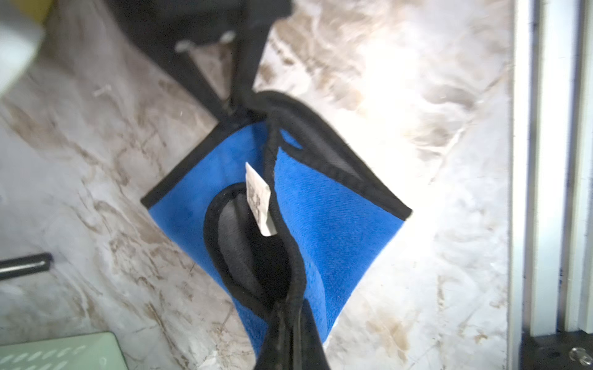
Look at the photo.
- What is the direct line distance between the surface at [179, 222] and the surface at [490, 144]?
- 25.3 cm
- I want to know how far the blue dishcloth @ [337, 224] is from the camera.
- 16.0 cm
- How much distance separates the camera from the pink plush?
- not in frame
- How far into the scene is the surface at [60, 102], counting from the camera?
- 16.3 cm
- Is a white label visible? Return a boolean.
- true
